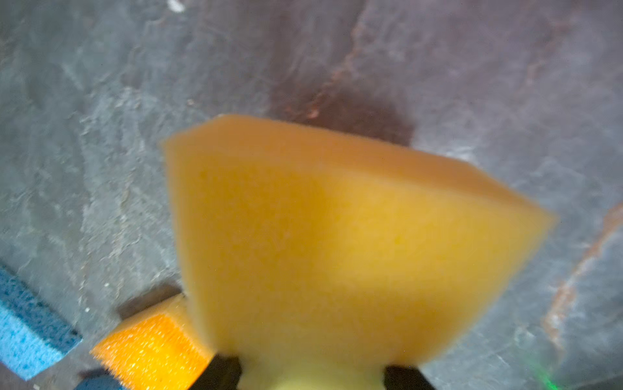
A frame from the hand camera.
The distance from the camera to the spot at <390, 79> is 0.080 m.
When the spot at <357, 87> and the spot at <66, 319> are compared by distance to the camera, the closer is the spot at <357, 87>.
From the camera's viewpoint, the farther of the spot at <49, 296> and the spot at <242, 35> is the spot at <49, 296>.
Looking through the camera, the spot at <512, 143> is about 0.080 m away.
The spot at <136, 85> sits 0.098 m from the camera.
